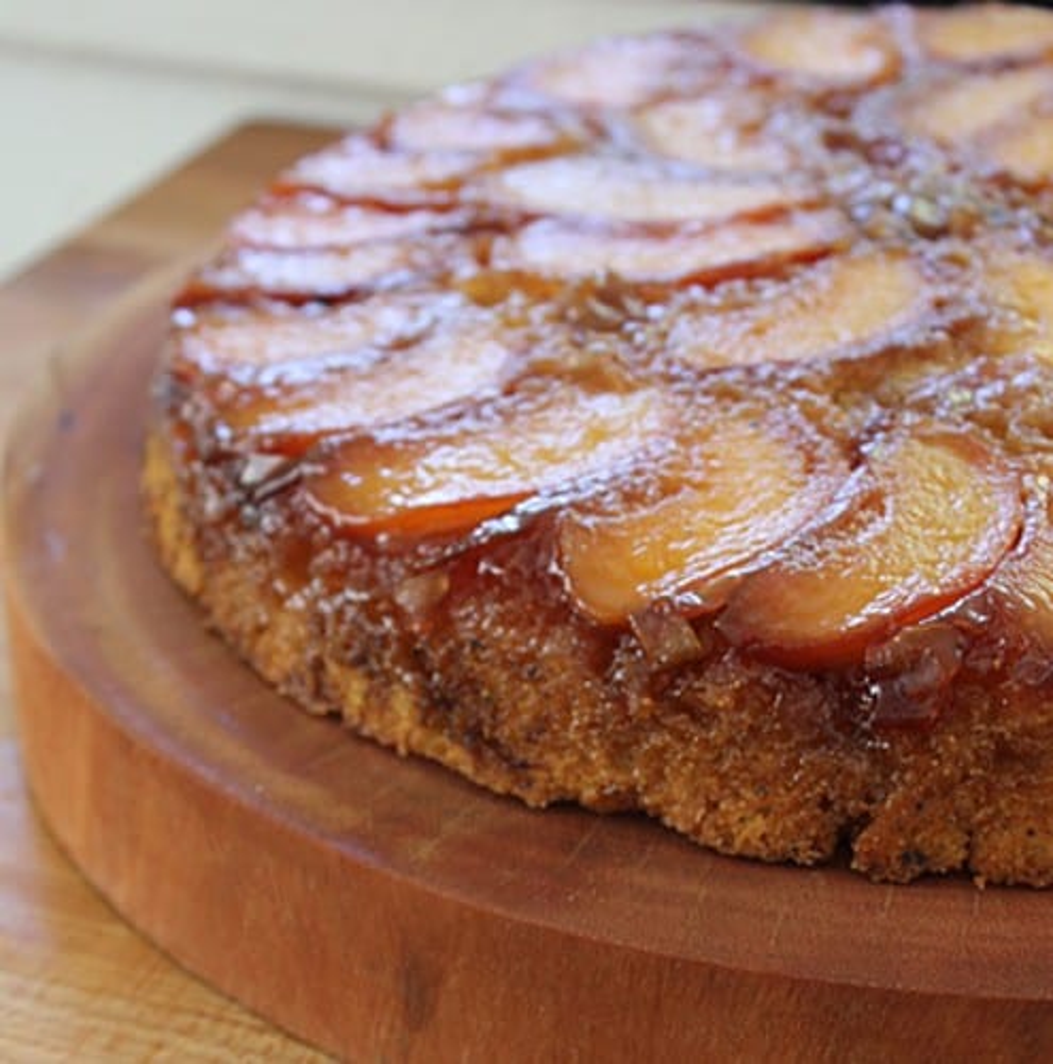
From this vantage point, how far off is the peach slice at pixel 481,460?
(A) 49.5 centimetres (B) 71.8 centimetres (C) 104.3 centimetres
A
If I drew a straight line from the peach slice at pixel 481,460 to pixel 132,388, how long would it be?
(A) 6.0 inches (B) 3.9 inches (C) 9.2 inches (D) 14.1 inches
A
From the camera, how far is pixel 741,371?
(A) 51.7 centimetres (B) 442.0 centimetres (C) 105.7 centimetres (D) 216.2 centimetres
A
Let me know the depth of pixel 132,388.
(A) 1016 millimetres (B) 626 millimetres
B
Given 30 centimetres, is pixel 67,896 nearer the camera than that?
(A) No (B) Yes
A
